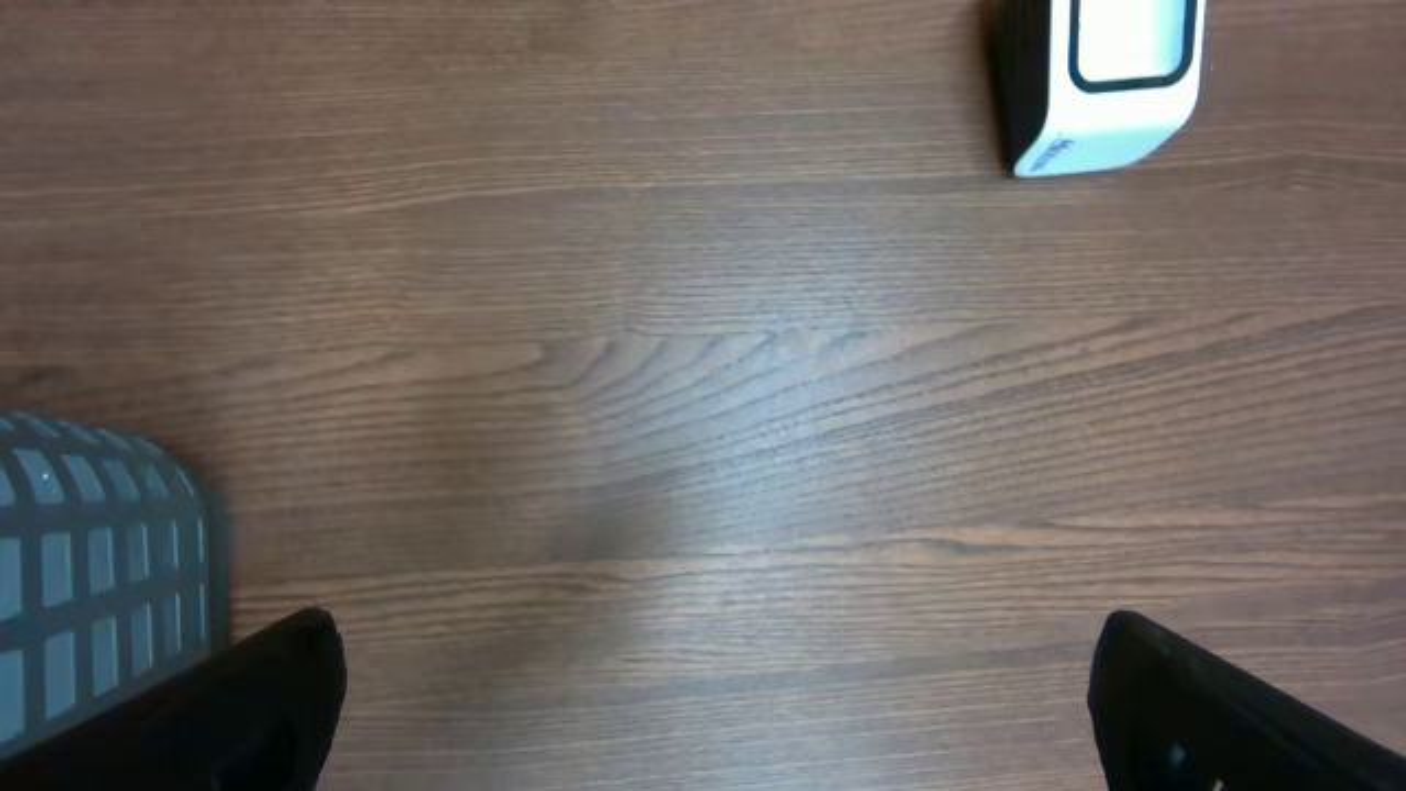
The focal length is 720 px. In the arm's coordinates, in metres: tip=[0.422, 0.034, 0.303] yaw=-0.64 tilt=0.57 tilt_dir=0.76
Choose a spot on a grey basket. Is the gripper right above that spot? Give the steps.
Grey basket: at (91, 574)
Going straight down, the gripper lands at: (642, 515)
Error right in the picture: about -0.208 m
Error up in the picture: about -0.017 m
Picture right, in the arm's axes = (cos(yaw), sin(yaw)) = (cos(-0.64), sin(-0.64)) = (0.802, -0.597)
Picture up, in the arm's axes = (-sin(yaw), cos(yaw)) = (0.597, 0.802)
Move = error right * picture right + error up * picture up = -0.208 * (0.802, -0.597) + (-0.017) * (0.597, 0.802) = (-0.177, 0.111) m
New position = tip + move = (0.422, 0.034) + (-0.177, 0.111) = (0.245, 0.145) m
Distance to move = sqrt((-0.177)^2 + 0.111^2) = 0.209 m
Lined up (within 0.02 m)? 0.209 >= 0.02, so no
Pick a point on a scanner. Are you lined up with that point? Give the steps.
Scanner: at (1099, 80)
Going straight down, the gripper lands at: (642, 515)
Error right in the picture: about 0.236 m
Error up in the picture: about 0.233 m
Picture right, in the arm's axes = (cos(yaw), sin(yaw)) = (cos(-0.64), sin(-0.64)) = (0.802, -0.597)
Picture up, in the arm's axes = (-sin(yaw), cos(yaw)) = (0.597, 0.802)
Move = error right * picture right + error up * picture up = 0.236 * (0.802, -0.597) + 0.233 * (0.597, 0.802) = (0.328, 0.046) m
New position = tip + move = (0.422, 0.034) + (0.328, 0.046) = (0.750, 0.080) m
Distance to move = sqrt(0.328^2 + 0.046^2) = 0.331 m
Lined up (within 0.02 m)? 0.331 >= 0.02, so no
